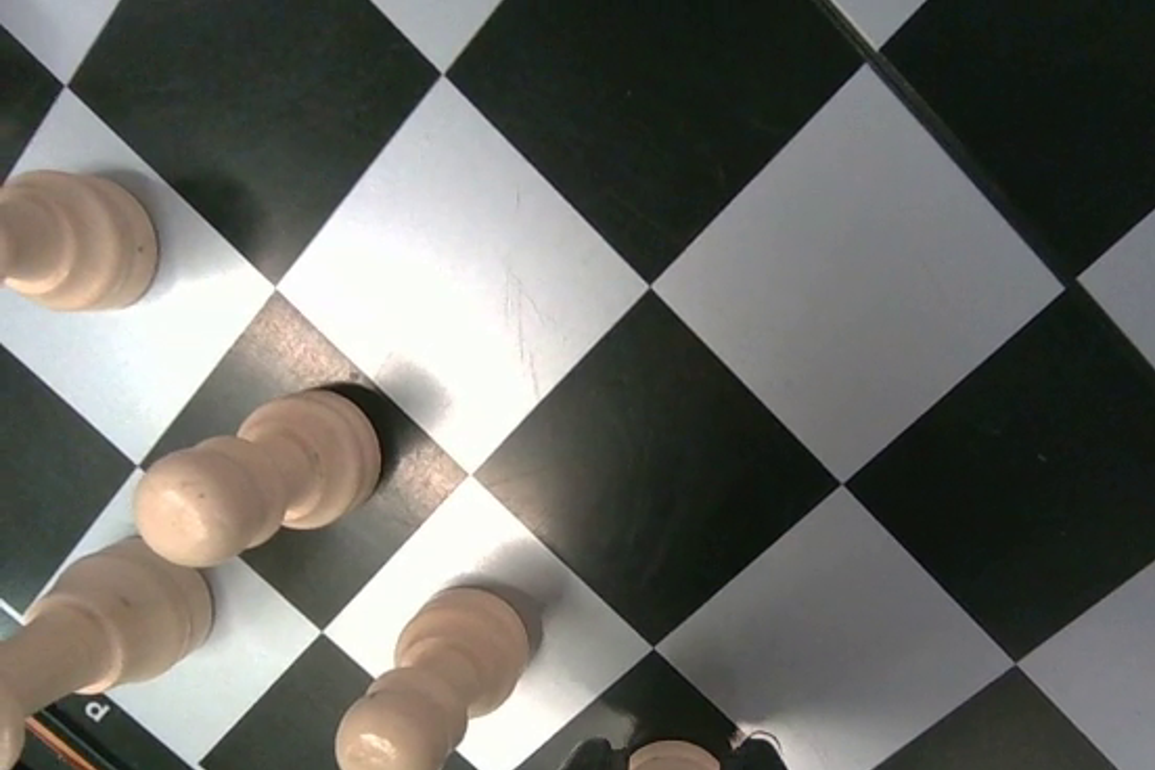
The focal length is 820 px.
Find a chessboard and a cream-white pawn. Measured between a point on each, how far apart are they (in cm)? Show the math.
Chessboard: pixel (858, 356), depth ≈ 9.2 cm
Cream-white pawn: pixel (300, 465), depth ≈ 8.7 cm
Offset in the image plane ≈ 6.2 cm
Depth offset = 9.2 - 8.7 = 0.5 cm
Straight-line distance = √(offset in the image plane² + depth offset²) = √(6.2² + 0.5²) = 6.2 cm
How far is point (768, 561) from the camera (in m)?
0.100
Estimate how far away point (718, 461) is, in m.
0.097
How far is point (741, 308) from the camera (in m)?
0.091
